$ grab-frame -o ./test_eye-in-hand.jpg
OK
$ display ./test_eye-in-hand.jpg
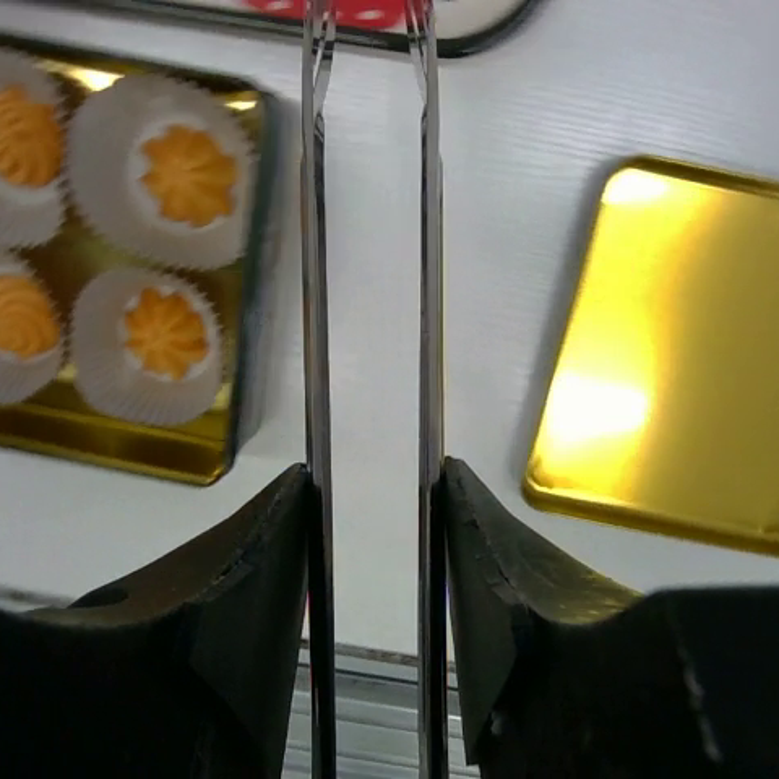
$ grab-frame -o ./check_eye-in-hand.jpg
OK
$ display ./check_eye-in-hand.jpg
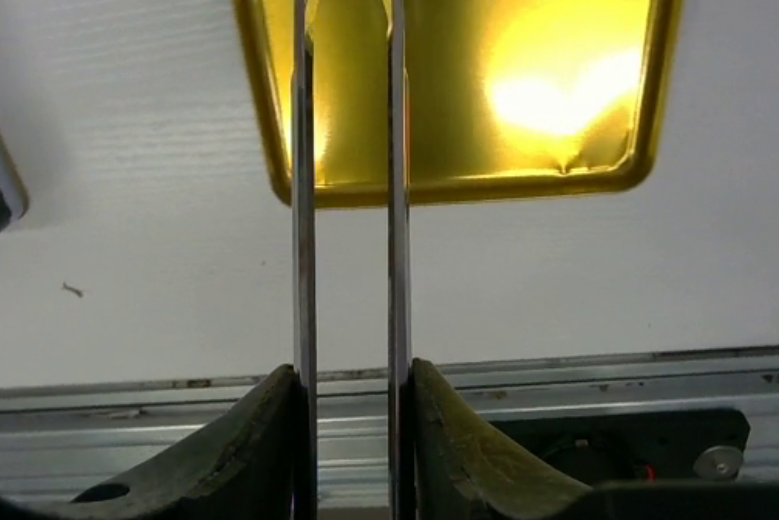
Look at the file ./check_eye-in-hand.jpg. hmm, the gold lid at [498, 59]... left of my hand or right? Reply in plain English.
Pretty sure it's right.
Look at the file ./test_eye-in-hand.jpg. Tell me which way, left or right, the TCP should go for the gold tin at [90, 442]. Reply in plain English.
I'd say left.
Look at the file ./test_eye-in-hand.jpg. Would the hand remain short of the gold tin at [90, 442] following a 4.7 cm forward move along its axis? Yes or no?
yes
